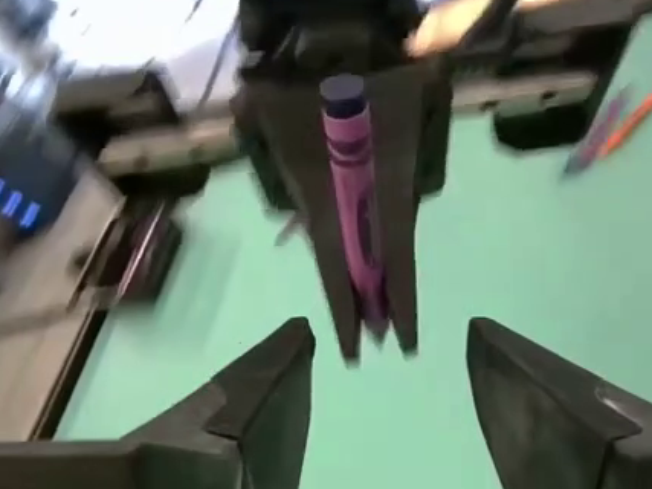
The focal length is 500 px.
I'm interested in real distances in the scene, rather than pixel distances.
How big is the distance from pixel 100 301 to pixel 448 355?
0.486 meters

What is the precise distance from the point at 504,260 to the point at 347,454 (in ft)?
0.644

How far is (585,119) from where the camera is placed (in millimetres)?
187

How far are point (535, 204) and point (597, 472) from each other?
14.89 inches

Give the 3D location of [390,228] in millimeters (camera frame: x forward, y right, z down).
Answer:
(136, 18, -4)

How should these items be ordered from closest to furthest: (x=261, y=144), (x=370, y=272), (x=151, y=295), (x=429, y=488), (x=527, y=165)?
(x=370, y=272) → (x=261, y=144) → (x=429, y=488) → (x=527, y=165) → (x=151, y=295)

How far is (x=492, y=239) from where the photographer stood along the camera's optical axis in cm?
40.9

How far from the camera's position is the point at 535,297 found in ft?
1.184

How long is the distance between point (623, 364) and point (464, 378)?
0.104 metres

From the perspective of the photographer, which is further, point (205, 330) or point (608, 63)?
point (205, 330)

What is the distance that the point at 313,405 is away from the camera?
0.418 metres

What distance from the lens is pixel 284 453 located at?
3.13 inches

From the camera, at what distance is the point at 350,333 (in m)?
0.134

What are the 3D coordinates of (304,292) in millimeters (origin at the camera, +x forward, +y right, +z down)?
(501, -21, 49)

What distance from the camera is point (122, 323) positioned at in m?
0.663

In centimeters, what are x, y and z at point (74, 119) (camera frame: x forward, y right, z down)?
(17.2, -8.6, -4.2)

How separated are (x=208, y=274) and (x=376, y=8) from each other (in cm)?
48.5

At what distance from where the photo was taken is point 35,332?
8.135 ft

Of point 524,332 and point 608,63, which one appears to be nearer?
point 608,63

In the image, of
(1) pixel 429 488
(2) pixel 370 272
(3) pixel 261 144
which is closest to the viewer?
(2) pixel 370 272

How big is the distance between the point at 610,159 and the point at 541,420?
386 mm

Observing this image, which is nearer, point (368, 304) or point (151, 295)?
point (368, 304)

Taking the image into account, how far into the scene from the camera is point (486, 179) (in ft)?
1.476
